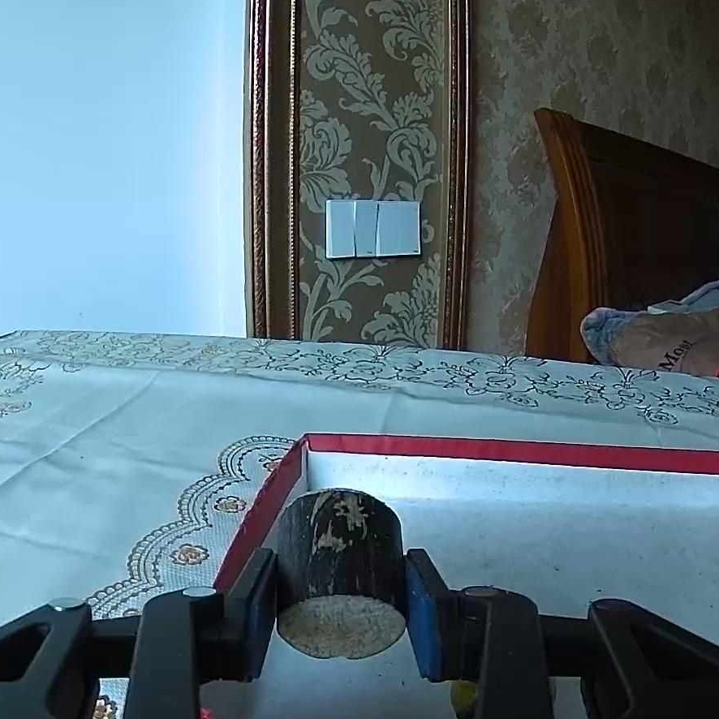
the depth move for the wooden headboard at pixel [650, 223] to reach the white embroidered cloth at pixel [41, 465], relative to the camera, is closer
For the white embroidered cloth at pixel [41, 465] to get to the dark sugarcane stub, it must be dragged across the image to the right.
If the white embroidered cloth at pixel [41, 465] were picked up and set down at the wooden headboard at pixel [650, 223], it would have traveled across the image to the right.
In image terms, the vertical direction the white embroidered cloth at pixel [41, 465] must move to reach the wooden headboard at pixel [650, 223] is up.
